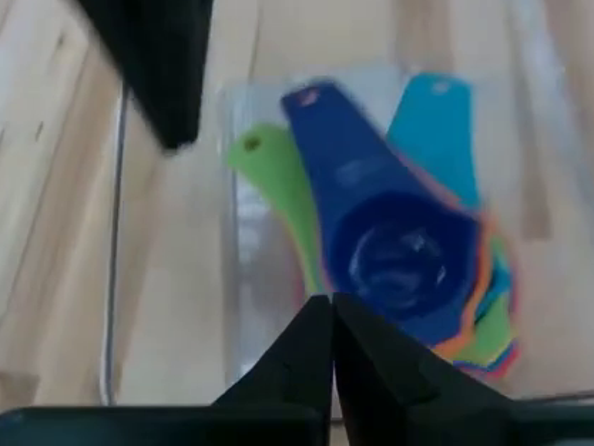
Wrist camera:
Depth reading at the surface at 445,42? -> 307mm
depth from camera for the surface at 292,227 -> 187mm
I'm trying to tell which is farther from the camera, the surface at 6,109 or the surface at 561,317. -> the surface at 6,109
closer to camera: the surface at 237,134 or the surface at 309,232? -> the surface at 309,232
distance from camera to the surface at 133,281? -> 255mm
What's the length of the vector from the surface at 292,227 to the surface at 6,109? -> 253mm
